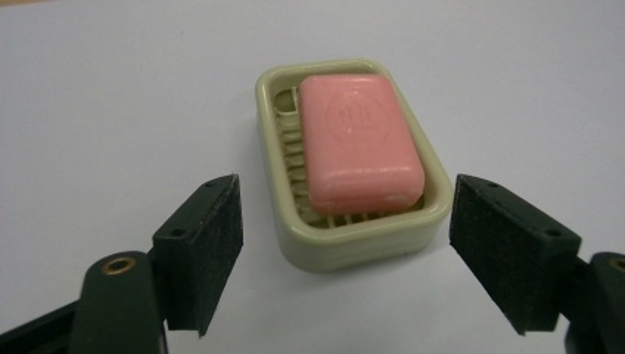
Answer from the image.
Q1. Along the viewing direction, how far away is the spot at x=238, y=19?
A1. 11.2 inches

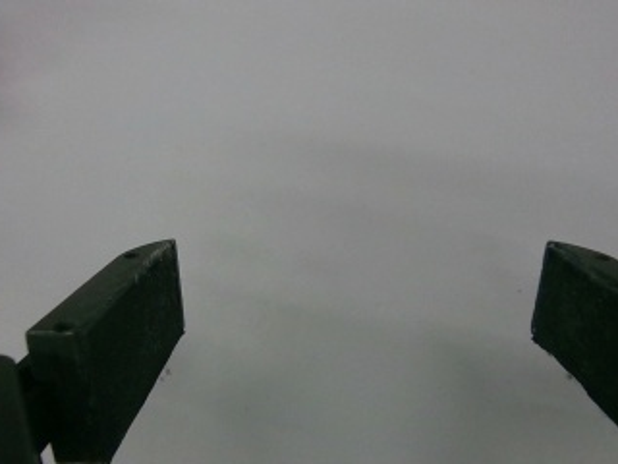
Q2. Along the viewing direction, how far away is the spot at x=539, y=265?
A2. 5.0 inches

